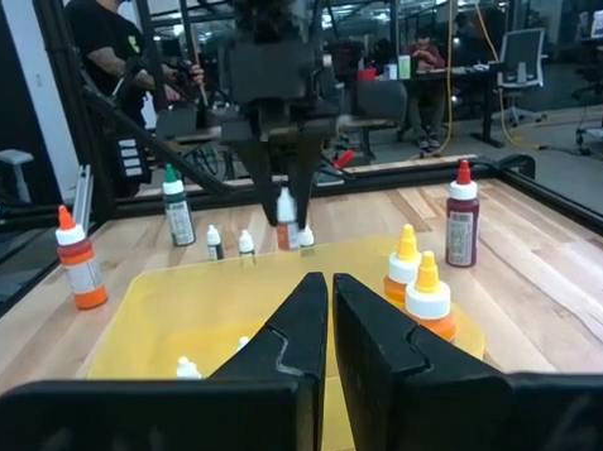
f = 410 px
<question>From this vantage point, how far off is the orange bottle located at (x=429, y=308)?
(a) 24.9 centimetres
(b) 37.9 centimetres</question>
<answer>a</answer>
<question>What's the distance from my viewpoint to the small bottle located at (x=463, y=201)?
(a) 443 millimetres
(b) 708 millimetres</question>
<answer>a</answer>
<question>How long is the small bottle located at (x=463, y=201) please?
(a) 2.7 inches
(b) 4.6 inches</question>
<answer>b</answer>
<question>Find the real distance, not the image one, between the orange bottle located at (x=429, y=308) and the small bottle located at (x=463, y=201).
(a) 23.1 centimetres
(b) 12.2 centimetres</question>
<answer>a</answer>
